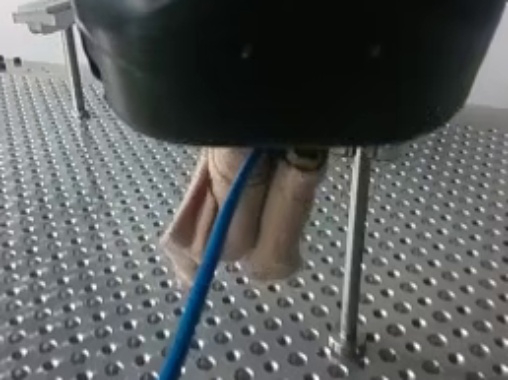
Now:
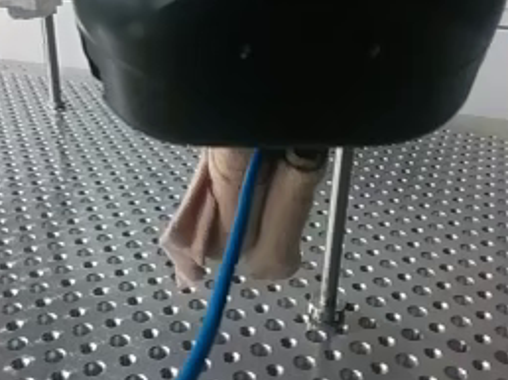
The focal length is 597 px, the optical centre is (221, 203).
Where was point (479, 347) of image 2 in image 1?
[497, 379]
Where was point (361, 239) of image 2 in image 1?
[381, 258]
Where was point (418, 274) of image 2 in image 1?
[438, 298]
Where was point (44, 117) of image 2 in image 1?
[68, 127]
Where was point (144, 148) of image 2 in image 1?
[167, 160]
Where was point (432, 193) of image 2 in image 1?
[454, 203]
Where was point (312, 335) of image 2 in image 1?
[333, 370]
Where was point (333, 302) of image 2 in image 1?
[354, 335]
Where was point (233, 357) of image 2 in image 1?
out of view
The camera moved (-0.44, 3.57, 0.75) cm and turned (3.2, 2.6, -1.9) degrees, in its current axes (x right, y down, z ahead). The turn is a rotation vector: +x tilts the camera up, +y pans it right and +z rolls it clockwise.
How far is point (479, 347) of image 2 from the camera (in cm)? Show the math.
In image 1: (497, 379)
Lens distortion: small
With the camera's turn undone = (497, 379) rotated by (-3.2, -2.6, 1.9) degrees = (463, 421)
Shift in y = 421 − 347 = 74 px
Pixels from centre = 421 − 203 = 218 px
Depth = (focal length × move down − pixels from centre × move ahead) ÷ shift = (597 × 3.57 − 218 × 0.75) ÷ 74 = (2131.29 − 163.5) ÷ 74 = 1967.79 ÷ 74 = 26.6 cm
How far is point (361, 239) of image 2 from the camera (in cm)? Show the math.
In image 1: (381, 258)
Lens distortion: small
With the camera's turn undone = (381, 258) rotated by (-3.2, -2.6, 1.9) degrees = (351, 296)
Shift in y = 296 − 239 = 57 px
Pixels from centre = 296 − 203 = 93 px
Depth = (focal length × move down − pixels from centre × move ahead) ÷ shift = (597 × 3.57 − 93 × 0.75) ÷ 57 = (2131.29 − 69.75) ÷ 57 = 2061.54 ÷ 57 = 36.2 cm
